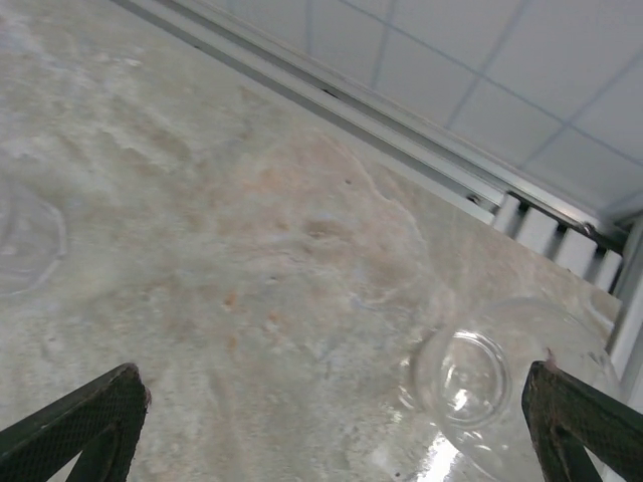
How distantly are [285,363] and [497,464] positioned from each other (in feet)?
0.429

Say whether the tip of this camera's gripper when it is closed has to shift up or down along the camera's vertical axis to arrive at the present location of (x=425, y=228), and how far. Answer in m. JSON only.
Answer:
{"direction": "up", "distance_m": 0.043}

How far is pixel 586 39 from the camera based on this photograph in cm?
20.0

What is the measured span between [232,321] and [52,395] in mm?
107

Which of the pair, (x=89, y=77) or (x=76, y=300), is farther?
(x=89, y=77)

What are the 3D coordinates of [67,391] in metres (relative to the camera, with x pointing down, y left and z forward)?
(0.085, 0.146, 0.220)

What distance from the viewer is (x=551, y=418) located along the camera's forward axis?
0.273 ft

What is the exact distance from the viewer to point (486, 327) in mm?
236

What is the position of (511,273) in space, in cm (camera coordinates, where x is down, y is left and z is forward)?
(2.0, -11.7, 24.6)

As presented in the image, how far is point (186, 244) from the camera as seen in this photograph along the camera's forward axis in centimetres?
24.4

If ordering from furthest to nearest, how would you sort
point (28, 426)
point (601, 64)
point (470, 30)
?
point (470, 30) → point (601, 64) → point (28, 426)

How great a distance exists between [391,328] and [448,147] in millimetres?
150

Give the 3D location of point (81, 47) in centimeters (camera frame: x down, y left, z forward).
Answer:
(-14.0, 17.6, 28.1)

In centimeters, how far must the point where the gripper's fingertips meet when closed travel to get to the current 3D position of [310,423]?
14.1

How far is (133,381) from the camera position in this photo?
0.297 ft

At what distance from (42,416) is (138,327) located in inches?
6.87

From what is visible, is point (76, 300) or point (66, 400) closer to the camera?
point (66, 400)

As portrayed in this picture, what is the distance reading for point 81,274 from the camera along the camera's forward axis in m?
0.237

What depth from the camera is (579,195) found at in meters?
0.286

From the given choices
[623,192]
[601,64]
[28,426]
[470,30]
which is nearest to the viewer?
[28,426]

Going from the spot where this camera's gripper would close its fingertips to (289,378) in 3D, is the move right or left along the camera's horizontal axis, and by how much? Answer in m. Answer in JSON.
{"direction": "left", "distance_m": 0.022}

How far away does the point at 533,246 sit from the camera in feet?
0.877

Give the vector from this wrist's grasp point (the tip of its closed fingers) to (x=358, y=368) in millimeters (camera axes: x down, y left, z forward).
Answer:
(39, -17, 133)

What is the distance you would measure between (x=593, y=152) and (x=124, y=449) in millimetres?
297

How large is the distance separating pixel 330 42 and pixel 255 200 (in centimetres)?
14.3

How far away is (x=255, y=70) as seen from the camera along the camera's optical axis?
292mm

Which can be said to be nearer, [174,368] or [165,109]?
[174,368]
